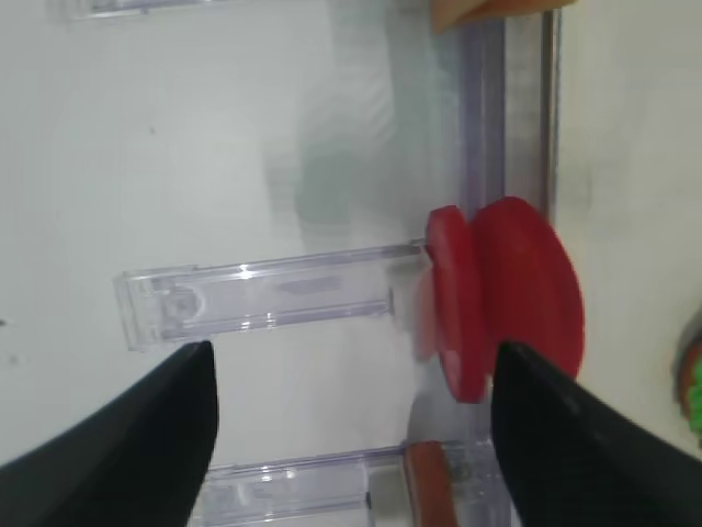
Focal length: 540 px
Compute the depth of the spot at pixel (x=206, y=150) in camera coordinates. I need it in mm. The spot at pixel (x=206, y=150) sits about 246 millimeters away.
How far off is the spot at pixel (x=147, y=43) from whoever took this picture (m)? The spot at pixel (x=147, y=43) sits about 0.232 meters away.
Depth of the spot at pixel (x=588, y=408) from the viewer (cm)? Roughly 8.8 centimeters.
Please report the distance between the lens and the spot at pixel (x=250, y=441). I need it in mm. Approximately 288 millimeters.
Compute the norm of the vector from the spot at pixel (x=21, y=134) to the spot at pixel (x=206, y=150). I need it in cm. ~8.1 centimeters
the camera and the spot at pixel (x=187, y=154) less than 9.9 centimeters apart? No
